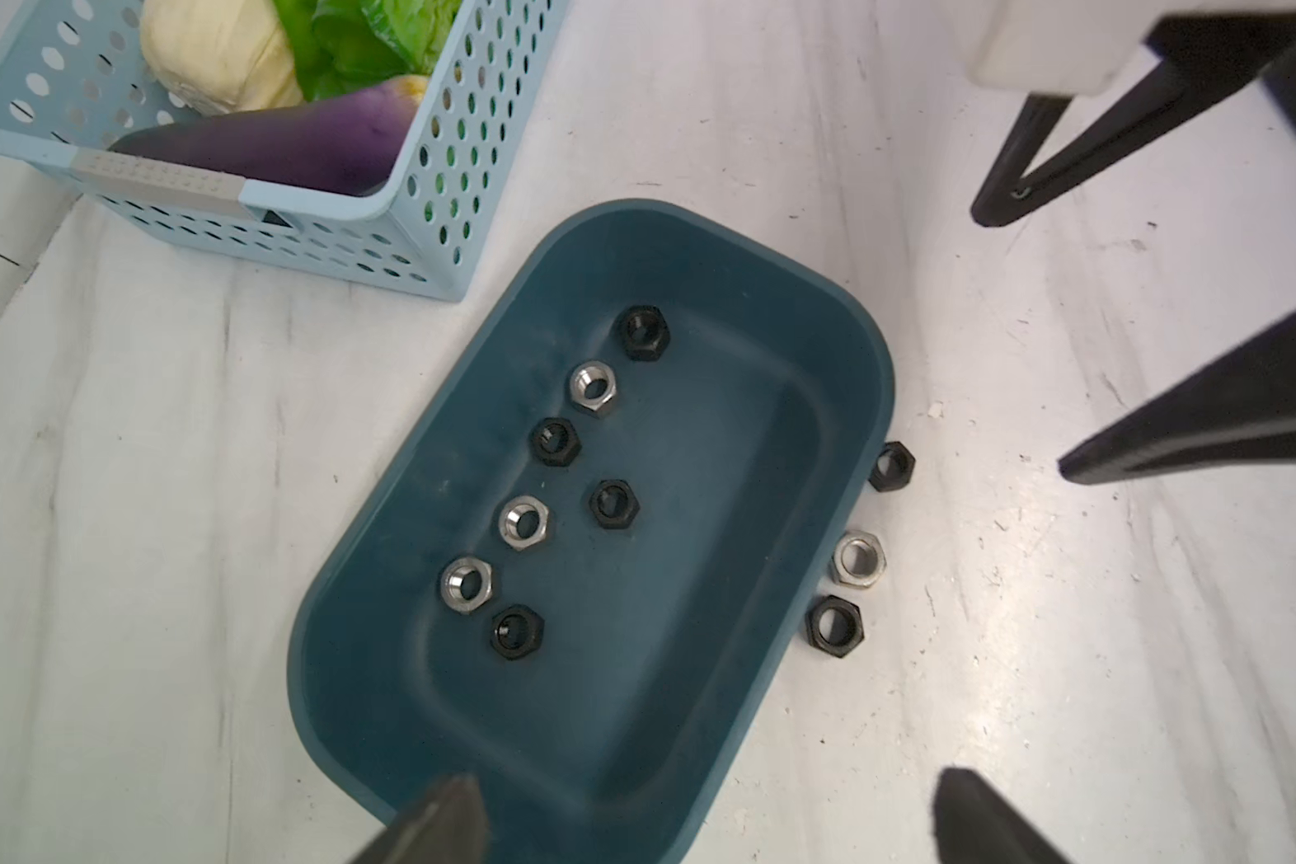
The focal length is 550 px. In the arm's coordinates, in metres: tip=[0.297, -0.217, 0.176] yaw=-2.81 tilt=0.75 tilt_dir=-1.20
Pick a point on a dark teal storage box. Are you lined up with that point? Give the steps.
Dark teal storage box: pixel (644, 717)
Going straight down, the gripper lands at: (695, 701)
Gap right in the picture ≈ -0.023 m
Gap up in the picture ≈ -0.007 m
Picture right, in the arm's axes = (cos(yaw), sin(yaw)) = (cos(-2.81), sin(-2.81)) = (-0.946, -0.326)
Picture up, in the arm's axes = (-sin(yaw), cos(yaw)) = (0.326, -0.946)
Move = gap right × picture right + gap up × picture up = -0.023 × (-0.946, -0.326) + (-0.007) × (0.326, -0.946) = (0.019, 0.014) m
Goal = tip + move = (0.297, -0.217) + (0.019, 0.014) = (0.316, -0.203) m
Distance to move = √(0.019² + 0.014²) = 0.024 m
Lined up (within 0.02 m)? 0.024 ≥ 0.02, so no
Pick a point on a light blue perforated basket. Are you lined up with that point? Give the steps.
Light blue perforated basket: pixel (215, 202)
Going straight down, the gripper lands at: (695, 701)
Gap right in the picture ≈ -0.195 m
Gap up in the picture ≈ 0.187 m
Picture right, in the arm's axes = (cos(yaw), sin(yaw)) = (cos(-2.81), sin(-2.81)) = (-0.946, -0.326)
Picture up, in the arm's axes = (-sin(yaw), cos(yaw)) = (0.326, -0.946)
Move = gap right × picture right + gap up × picture up = -0.195 × (-0.946, -0.326) + 0.187 × (0.326, -0.946) = (0.245, -0.113) m
Goal = tip + move = (0.297, -0.217) + (0.245, -0.113) = (0.542, -0.330) m
Distance to move = √(0.245² + (-0.113)²) = 0.270 m
Lined up (within 0.02 m)? 0.270 ≥ 0.02, so no
